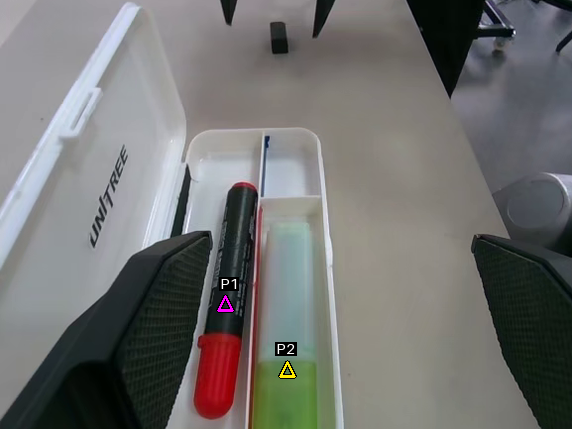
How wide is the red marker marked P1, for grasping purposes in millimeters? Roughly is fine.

16 millimetres.

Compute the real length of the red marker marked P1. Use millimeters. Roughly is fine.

121 millimetres.

